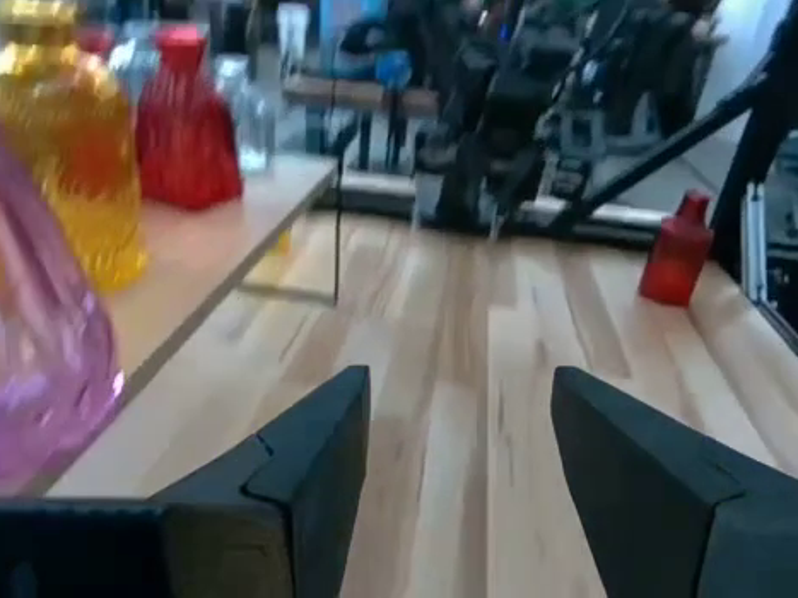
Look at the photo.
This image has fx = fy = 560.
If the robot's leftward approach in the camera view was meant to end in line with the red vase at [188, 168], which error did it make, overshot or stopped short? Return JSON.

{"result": "stopped short"}

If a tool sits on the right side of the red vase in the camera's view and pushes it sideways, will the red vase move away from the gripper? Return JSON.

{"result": "yes"}

